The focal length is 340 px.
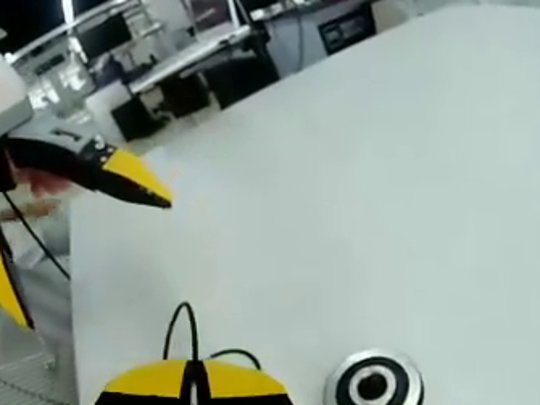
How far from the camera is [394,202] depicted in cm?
24.5

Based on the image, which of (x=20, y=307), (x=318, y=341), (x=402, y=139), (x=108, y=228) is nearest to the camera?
(x=20, y=307)

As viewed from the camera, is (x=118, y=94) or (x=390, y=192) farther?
(x=118, y=94)

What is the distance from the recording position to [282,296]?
0.207 meters

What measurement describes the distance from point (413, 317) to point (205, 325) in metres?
0.125

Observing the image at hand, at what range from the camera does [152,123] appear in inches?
117.10

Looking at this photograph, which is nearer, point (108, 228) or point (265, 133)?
point (108, 228)

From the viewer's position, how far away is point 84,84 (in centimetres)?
336.6

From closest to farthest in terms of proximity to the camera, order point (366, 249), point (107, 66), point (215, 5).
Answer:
point (366, 249) → point (215, 5) → point (107, 66)

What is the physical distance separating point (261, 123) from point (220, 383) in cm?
41.3

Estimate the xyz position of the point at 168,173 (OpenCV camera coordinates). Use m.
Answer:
(-0.132, -0.038, 0.430)

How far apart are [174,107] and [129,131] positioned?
0.517m

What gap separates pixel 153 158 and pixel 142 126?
8.923 ft

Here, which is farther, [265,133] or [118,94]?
[118,94]

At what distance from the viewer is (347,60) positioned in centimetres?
61.1

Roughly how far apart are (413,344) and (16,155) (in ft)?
0.897

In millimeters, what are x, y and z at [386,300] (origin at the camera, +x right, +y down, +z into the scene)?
(67, 54, 179)

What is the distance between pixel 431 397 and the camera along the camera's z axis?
12.5cm

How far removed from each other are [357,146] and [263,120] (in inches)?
7.35

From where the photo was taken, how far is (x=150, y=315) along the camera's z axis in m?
0.222

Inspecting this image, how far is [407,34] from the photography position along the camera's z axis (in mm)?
661

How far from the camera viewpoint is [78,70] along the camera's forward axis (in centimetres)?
333.3

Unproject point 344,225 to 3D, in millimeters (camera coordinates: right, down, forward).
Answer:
(54, 16, 243)
